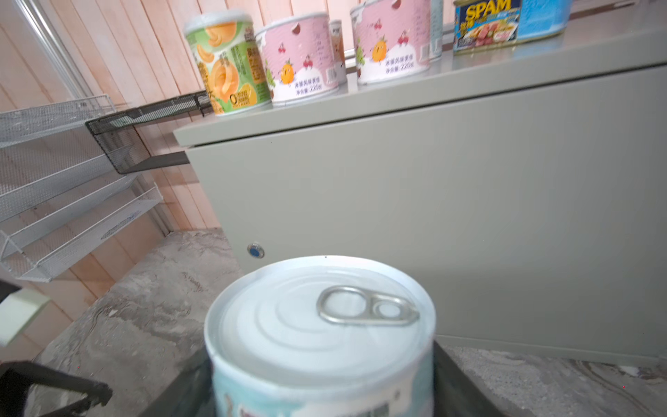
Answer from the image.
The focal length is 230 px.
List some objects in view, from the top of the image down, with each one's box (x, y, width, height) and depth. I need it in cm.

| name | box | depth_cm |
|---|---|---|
| pink can | [351, 0, 80, 84] | 20.6 |
| blue spam can | [453, 0, 118, 53] | 24.8 |
| green orange can | [183, 10, 88, 105] | 24.2 |
| pink can | [256, 13, 83, 91] | 20.7 |
| gray metal cabinet | [176, 46, 491, 319] | 22.4 |
| black mesh shelf | [85, 90, 128, 84] | 62.4 |
| white wire basket | [0, 177, 162, 105] | 51.4 |

